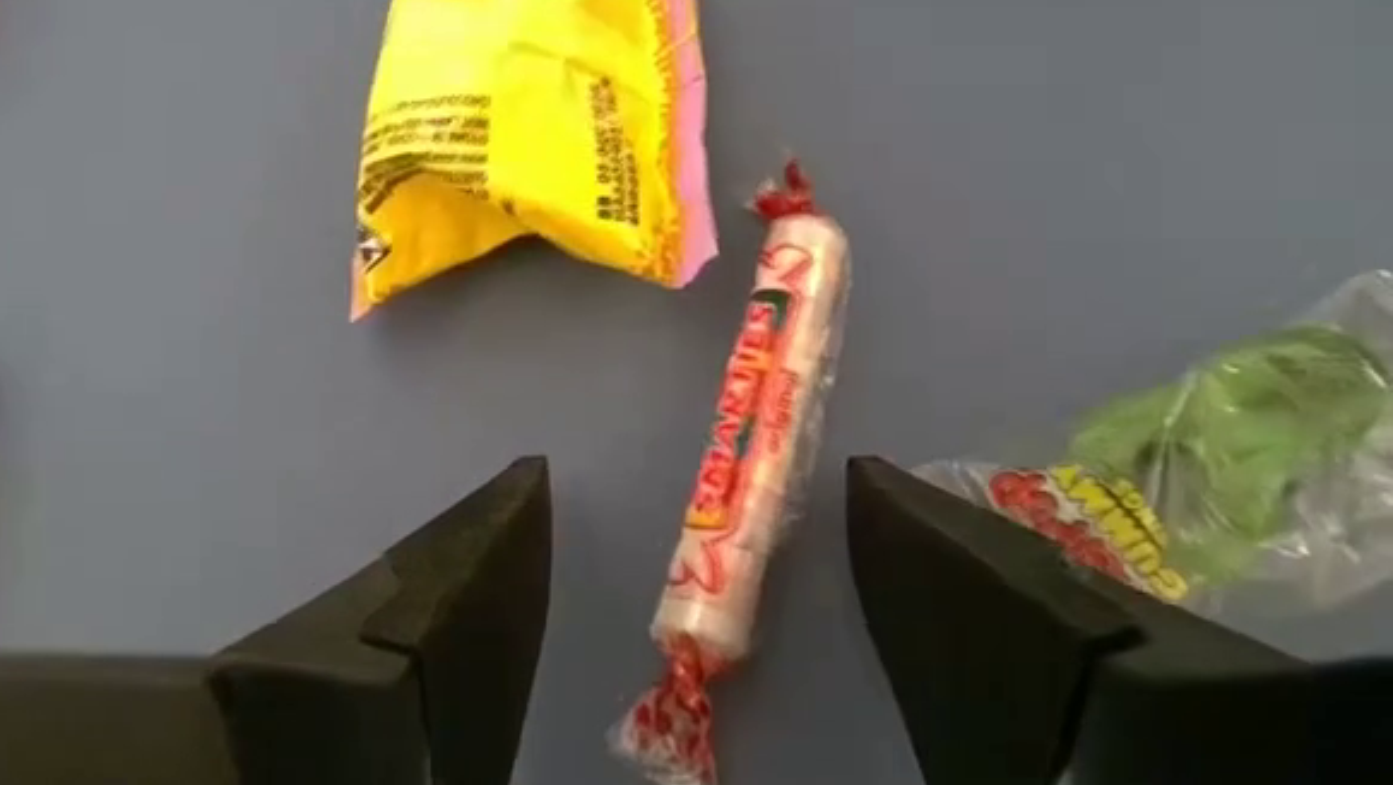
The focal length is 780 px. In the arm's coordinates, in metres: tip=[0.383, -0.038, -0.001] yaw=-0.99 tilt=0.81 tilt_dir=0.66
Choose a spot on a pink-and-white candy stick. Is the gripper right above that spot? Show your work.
Pink-and-white candy stick: at (759, 451)
Where the gripper would land: (701, 507)
Gap right in the image ≈ 0.008 m
Gap up in the image ≈ 0.004 m
Image right, in the arm's axes = (cos(yaw), sin(yaw)) = (cos(-0.99), sin(-0.99)) = (0.549, -0.836)
Image up, in the arm's axes = (-sin(yaw), cos(yaw)) = (0.836, 0.549)
Move = gap right × image right + gap up × image up = 0.008 × (0.549, -0.836) + 0.004 × (0.836, 0.549) = (0.008, -0.004) m
Target = tip + move = (0.383, -0.038) + (0.008, -0.004) = (0.391, -0.042) m
Length of the move = √(0.008² + (-0.004)²) = 0.009 m
Lined up (within 0.02 m)? 0.009 < 0.02, so yes
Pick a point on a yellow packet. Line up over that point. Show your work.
Yellow packet: at (525, 109)
Where the gripper would land: (701, 507)
Gap right in the image ≈ -0.022 m
Gap up in the image ≈ 0.050 m
Image right, in the arm's axes = (cos(yaw), sin(yaw)) = (cos(-0.99), sin(-0.99)) = (0.549, -0.836)
Image up, in the arm's axes = (-sin(yaw), cos(yaw)) = (0.836, 0.549)
Move = gap right × image right + gap up × image up = -0.022 × (0.549, -0.836) + 0.050 × (0.836, 0.549) = (0.030, 0.046) m
Target = tip + move = (0.383, -0.038) + (0.030, 0.046) = (0.413, 0.008) m
Length of the move = √(0.030² + 0.046²) = 0.055 m
Lined up before the move (within 0.02 m)? 0.055 ≥ 0.02, so no
